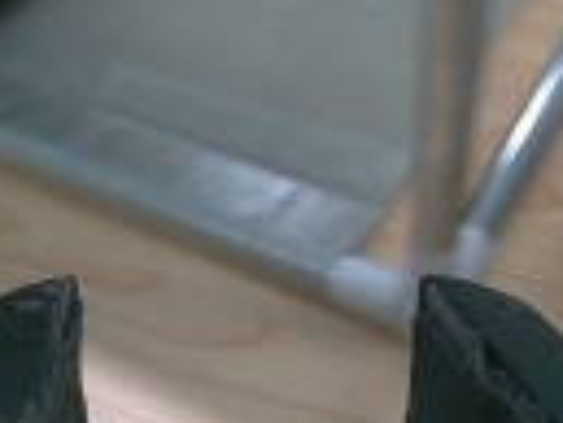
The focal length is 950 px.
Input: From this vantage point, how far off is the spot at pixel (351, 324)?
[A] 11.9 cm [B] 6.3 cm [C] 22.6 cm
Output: [C]
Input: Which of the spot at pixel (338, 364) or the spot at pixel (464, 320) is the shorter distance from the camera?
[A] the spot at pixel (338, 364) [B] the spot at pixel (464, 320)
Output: [B]
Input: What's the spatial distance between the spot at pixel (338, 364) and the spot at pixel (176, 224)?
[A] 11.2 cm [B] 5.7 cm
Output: [B]
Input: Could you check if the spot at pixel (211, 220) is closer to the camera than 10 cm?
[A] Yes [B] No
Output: [B]
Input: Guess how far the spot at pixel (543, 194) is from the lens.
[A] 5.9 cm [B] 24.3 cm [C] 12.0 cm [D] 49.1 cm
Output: [B]
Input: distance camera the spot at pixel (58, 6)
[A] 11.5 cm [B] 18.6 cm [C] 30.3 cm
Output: [C]
